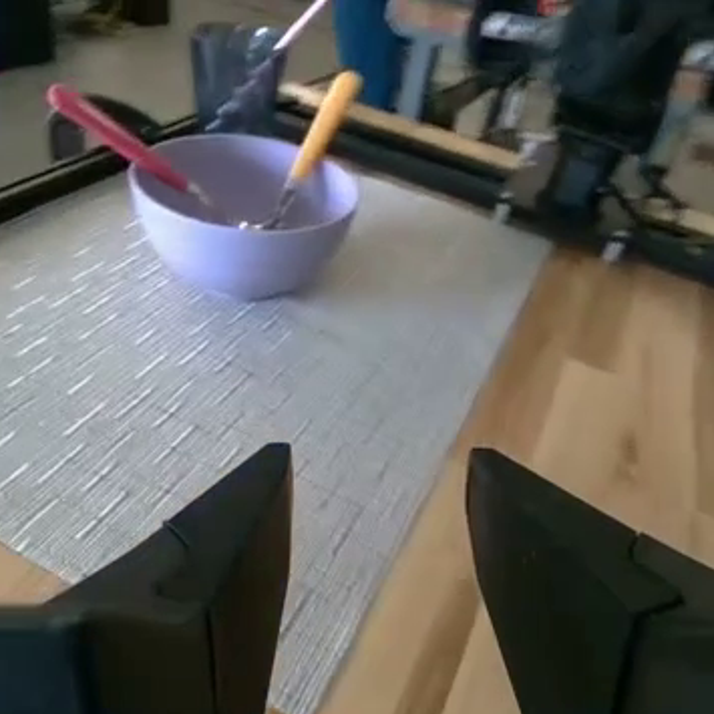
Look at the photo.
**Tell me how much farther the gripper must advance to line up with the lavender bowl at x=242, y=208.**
41.3 cm

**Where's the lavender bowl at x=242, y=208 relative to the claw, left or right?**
Left

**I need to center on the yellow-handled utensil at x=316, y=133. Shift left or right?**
Left

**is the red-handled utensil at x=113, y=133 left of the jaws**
Yes

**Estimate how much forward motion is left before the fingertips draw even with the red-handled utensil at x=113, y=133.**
33.3 cm

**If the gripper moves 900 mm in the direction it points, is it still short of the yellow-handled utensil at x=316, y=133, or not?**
No

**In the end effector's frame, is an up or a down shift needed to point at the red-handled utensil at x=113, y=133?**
Up

